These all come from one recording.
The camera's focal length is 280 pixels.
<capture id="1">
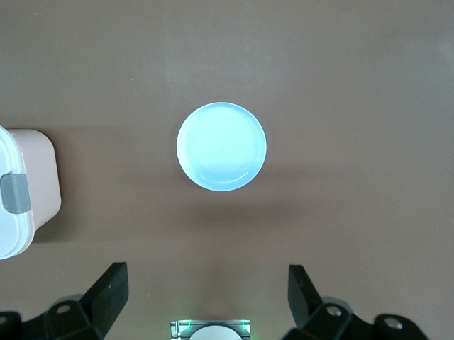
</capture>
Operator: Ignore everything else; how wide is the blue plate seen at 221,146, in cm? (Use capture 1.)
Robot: 18.6 centimetres
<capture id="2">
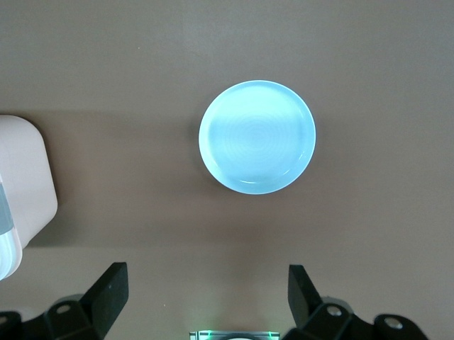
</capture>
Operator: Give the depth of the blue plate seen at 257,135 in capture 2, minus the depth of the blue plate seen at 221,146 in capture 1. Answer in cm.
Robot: -13.3 centimetres
